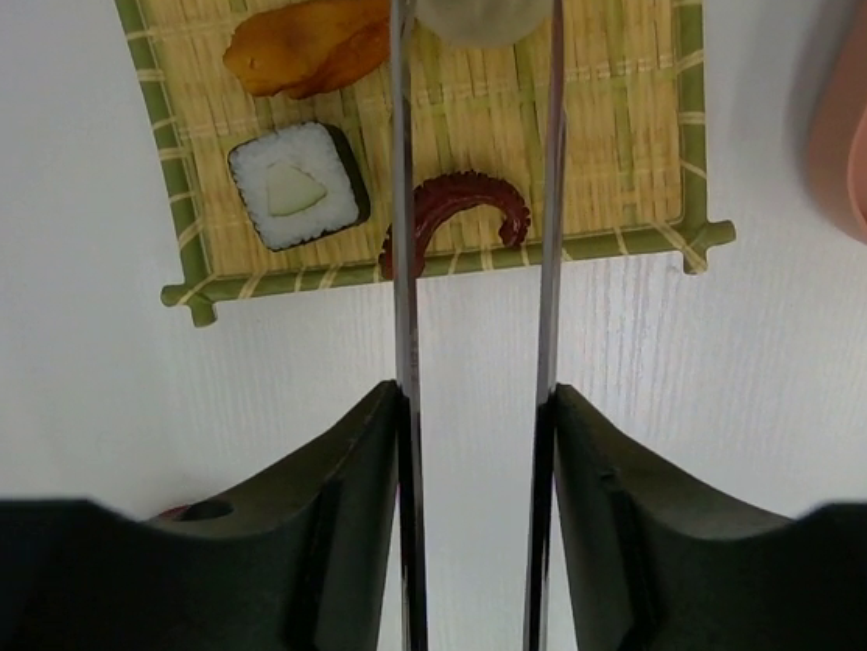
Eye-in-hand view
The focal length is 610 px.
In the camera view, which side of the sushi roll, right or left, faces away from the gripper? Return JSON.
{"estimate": "left"}
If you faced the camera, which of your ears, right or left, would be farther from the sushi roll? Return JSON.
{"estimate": "left"}
